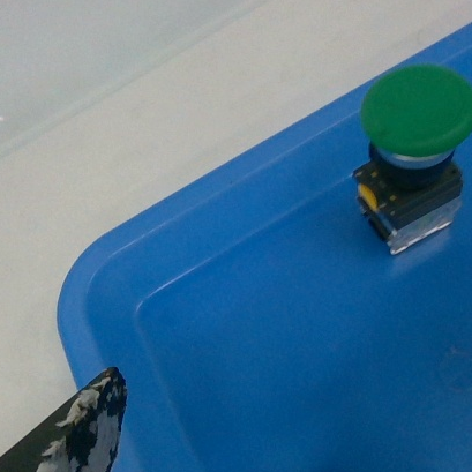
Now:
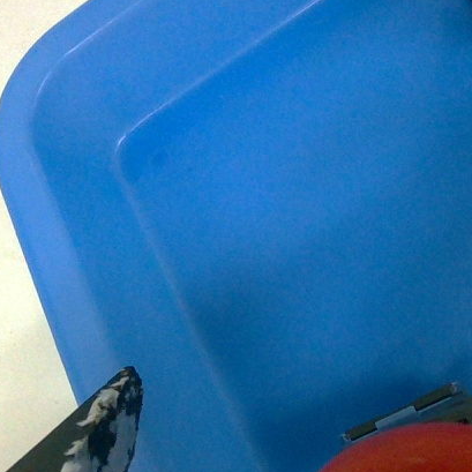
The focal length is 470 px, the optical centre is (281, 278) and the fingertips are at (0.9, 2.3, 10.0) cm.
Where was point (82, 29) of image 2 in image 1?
[128, 236]
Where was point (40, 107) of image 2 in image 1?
[92, 286]
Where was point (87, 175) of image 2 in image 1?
[117, 328]
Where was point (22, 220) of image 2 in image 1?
[72, 356]
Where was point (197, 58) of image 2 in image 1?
[198, 254]
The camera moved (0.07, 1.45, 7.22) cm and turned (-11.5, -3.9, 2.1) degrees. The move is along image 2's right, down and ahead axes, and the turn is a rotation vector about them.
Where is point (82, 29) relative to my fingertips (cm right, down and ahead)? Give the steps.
Match in image 1: (128, 236)
Lens distortion: small
Without the rotation = (128, 236) rotated by (11.5, 3.9, -2.1) degrees = (155, 145)
Disparity in y = 145 - 29 = 116 px
Pixels from centre = 145 - 278 = -133 px
Depth = (focal length × move down - pixels from centre × move ahead) / disparity = (470 × 1.45 - (-133) × 7.22) / 116 = (681.5 - (-960.26)) / 116 = 1641.76 / 116 = 14.2 cm
Right of the camera = (x - centre x) × depth / focal length = (82 - 281) × 14.2 / 470 = -6.0 cm
Down from the camera = (y - centre y) × depth / focal length = (29 - 278) × 14.2 / 470 = -7.5 cm
From the fingertips = (right, down, depth) - fingertips = (-6.0, -7.5, 14.2) - (0.9, 2.3, 10.0) = (-6.9, -9.8, 4.2) cm
Between the fingers? no
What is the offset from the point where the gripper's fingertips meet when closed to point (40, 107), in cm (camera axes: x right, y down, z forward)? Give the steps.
Match in image 1: (92, 286)
Lens distortion: small
Without the rotation = (92, 286) rotated by (11.5, 3.9, -2.1) degrees = (124, 198)
Disparity in y = 198 - 107 = 91 px
Pixels from centre = 198 - 278 = -80 px
Depth = (focal length × move down - pixels from centre × move ahead) / disparity = (470 × 1.45 - (-80) × 7.22) / 91 = (681.5 - (-577.6)) / 91 = 1259.1 / 91 = 13.8 cm
Right of the camera = (x - centre x) × depth / focal length = (40 - 281) × 13.8 / 470 = -7.1 cm
Down from the camera = (y - centre y) × depth / focal length = (107 - 278) × 13.8 / 470 = -5.0 cm
From the fingertips = (right, down, depth) - fingertips = (-7.1, -5.0, 13.8) - (0.9, 2.3, 10.0) = (-8.0, -7.3, 3.8) cm
Between the fingers? no
